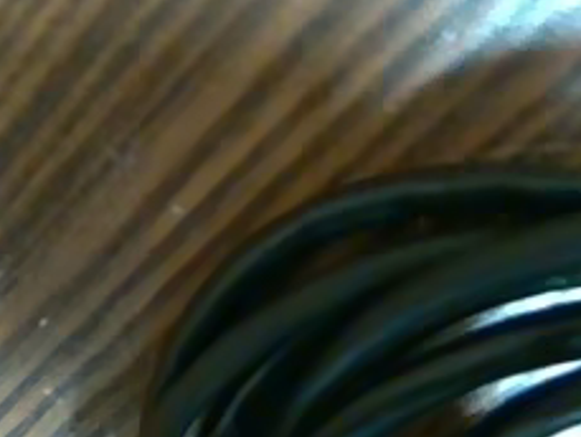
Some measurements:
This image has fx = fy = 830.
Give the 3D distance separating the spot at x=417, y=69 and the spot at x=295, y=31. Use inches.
Roughly 0.5 in.
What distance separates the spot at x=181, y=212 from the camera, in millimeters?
Depth: 85 mm.
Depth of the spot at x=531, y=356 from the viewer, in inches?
3.2 in.
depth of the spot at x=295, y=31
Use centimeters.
Estimated at 7.8 cm.
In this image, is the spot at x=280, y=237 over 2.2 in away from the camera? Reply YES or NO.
YES
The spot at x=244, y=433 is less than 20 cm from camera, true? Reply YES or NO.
YES
